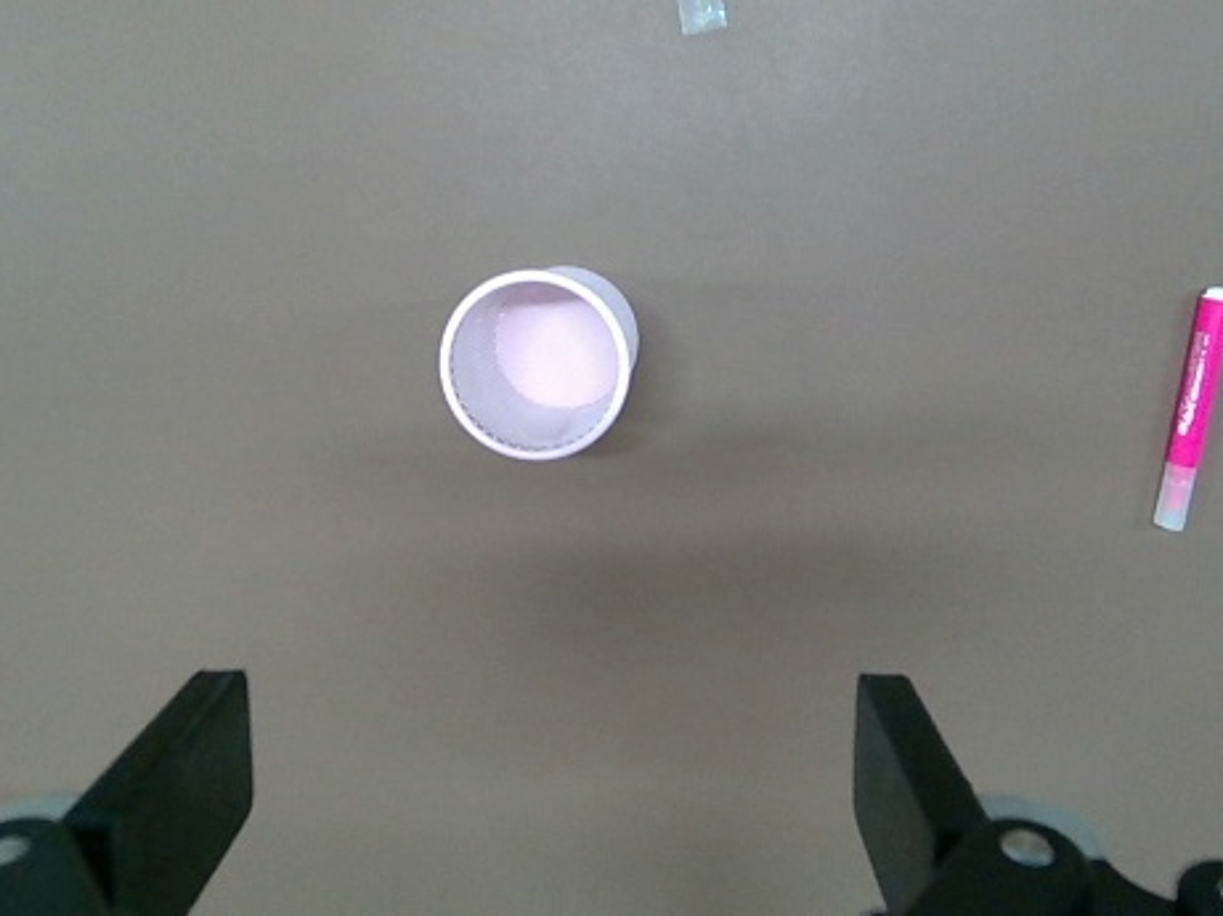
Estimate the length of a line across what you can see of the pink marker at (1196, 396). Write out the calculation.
Physical size ≈ 13.4 cm
Opposite edges: (1169, 530), (1219, 288)
Size in the image = √((1219 - 1169)² + (530 - 288)²) = 247 px
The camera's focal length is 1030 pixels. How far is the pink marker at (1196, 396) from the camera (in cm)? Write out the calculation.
Distance = focal length · physical size / size in the image = 1030 · 13.4 / 247 = 55.9 cm
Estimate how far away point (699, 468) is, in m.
0.58
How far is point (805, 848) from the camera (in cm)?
59.7
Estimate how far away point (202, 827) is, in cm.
13.4
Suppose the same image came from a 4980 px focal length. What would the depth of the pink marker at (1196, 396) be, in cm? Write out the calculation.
Distance = focal length · physical size / size in the image = 4980 · 13.4 / 247 = 270.2 cm
